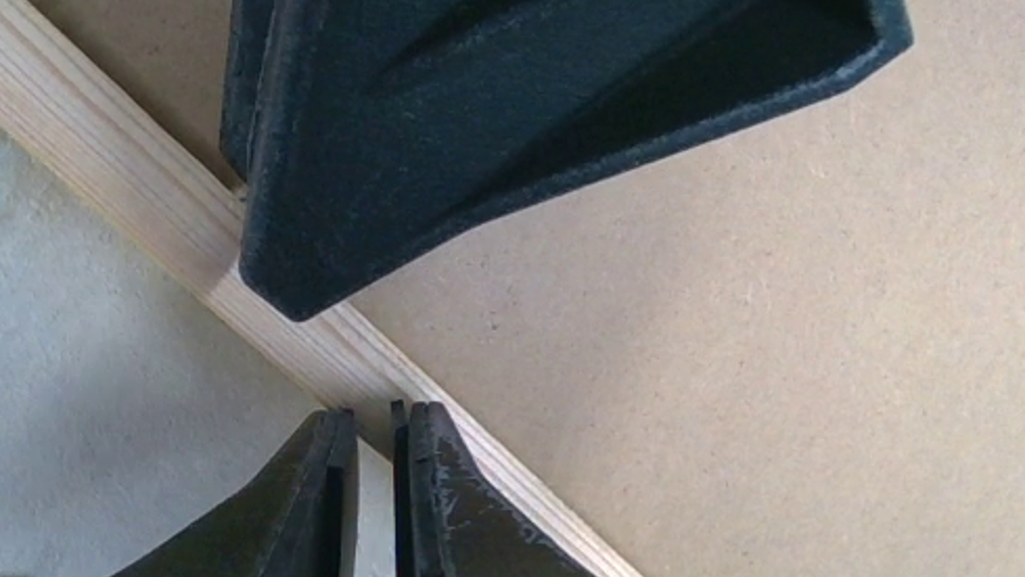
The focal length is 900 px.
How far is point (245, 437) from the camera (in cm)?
15.9
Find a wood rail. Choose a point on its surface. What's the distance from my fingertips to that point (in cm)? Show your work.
Where the fingertips would meet: at (380, 426), depth ≈ 14.8 cm
Wood rail: at (51, 120), depth ≈ 12.4 cm
Forward = object depth − fingertip depth = 12.4 − 14.8 = -2.4 cm
Right of the fingertips ≈ -4.4 cm
Down from the fingertips ≈ -4.6 cm
Total distance = √(forward² + right² + down²) = √((-2.4)² + (-4.4)² + (-4.6)²) = 6.8 cm
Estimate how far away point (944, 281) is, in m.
0.220
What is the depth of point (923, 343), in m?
0.219
